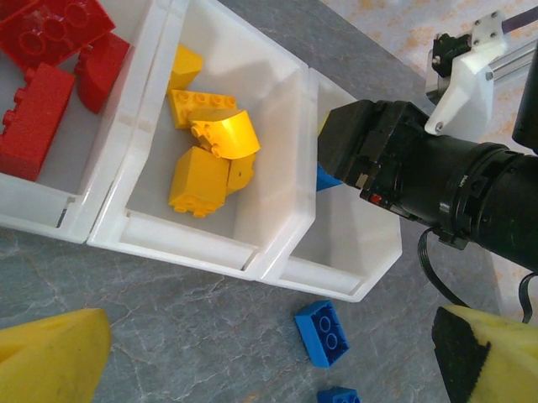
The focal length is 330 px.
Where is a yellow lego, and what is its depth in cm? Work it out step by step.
Location: (200, 176)
Edge pixels: (193, 214), (207, 151)
Apparent size = sqrt((207 - 193)^2 + (214 - 151)^2) = 65 px
Actual size: about 4.9 cm
Distance from the camera = focal length * actual size / apparent size = 330 * 4.9 / 65 = 24.9 cm
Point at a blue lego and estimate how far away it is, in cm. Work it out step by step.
Location: (318, 323)
Edge pixels: (311, 305), (334, 362)
Apparent size = sqrt((334 - 311)^2 + (362 - 305)^2) = 61 px
Actual size: about 5.1 cm
Distance from the camera = focal length * actual size / apparent size = 330 * 5.1 / 61 = 27.6 cm
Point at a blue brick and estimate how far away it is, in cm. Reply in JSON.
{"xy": [328, 184], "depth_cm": 33.4}
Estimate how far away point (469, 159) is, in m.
0.183
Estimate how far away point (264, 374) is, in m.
0.266
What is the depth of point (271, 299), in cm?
29.0
